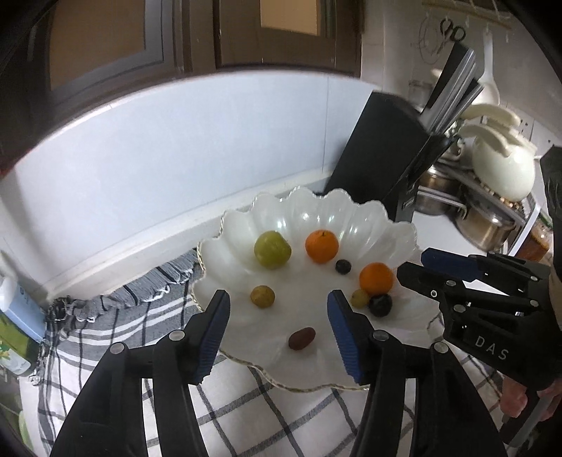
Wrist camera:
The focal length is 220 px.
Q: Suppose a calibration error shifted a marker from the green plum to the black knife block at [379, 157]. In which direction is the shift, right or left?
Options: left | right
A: right
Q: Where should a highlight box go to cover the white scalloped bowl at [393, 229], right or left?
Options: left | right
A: right
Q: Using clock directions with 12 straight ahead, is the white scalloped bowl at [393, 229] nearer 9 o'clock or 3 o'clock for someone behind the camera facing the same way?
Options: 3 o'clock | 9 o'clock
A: 3 o'clock
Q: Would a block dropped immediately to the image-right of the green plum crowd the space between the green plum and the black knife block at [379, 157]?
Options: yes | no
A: yes
